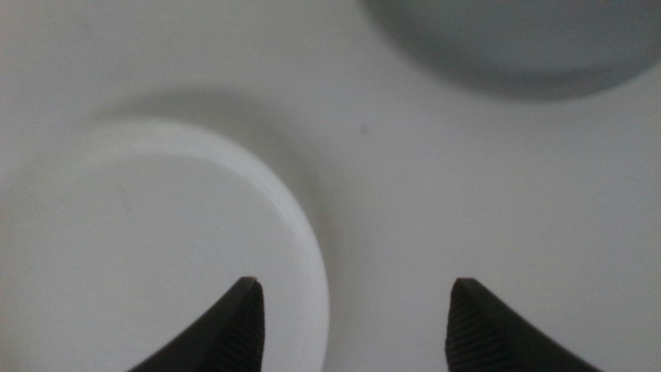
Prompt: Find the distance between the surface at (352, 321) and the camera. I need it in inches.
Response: 9.0

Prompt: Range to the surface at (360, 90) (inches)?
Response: 9.7

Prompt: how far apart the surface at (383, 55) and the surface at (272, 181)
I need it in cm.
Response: 8.9

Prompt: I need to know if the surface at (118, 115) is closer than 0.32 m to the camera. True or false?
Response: true

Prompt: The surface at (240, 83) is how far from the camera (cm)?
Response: 25.1

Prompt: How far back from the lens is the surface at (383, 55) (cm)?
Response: 24.9

